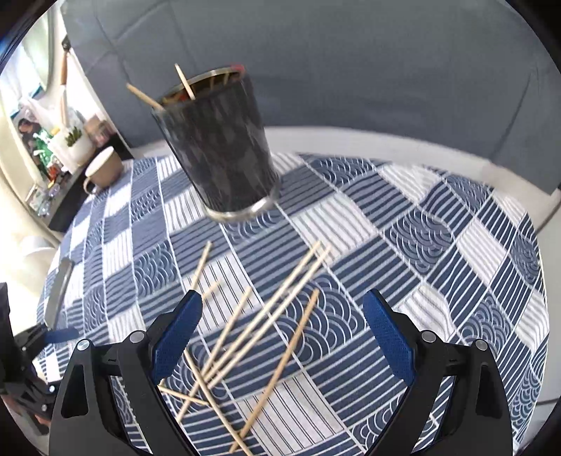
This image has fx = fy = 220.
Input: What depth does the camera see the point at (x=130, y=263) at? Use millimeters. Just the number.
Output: 262
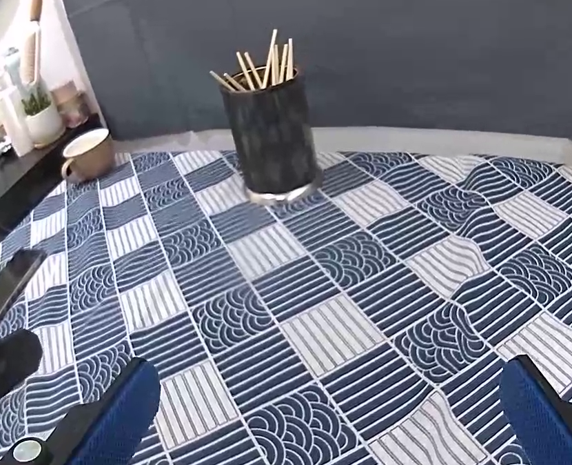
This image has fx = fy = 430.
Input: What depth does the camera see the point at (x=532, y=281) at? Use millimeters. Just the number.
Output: 382
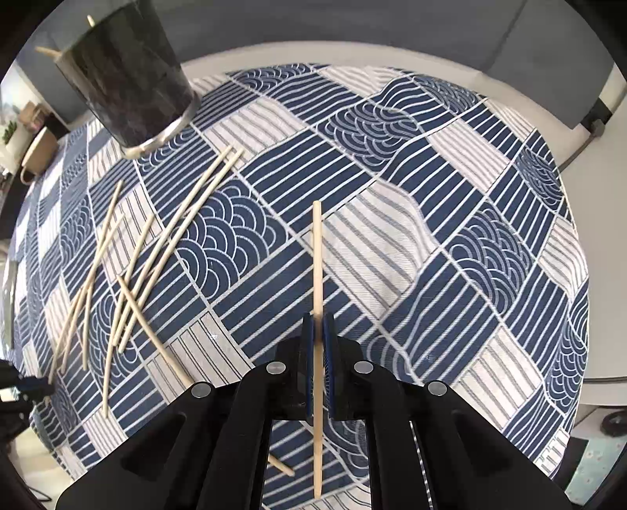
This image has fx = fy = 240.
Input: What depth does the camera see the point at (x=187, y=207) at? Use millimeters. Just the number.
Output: 168
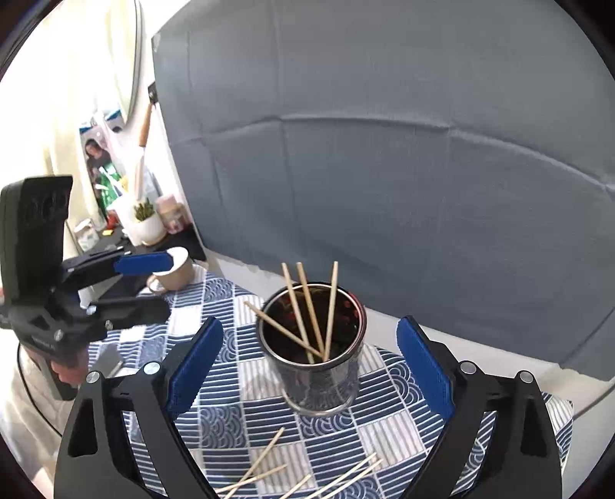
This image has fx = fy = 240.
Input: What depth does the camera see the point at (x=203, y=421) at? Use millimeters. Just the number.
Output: 263
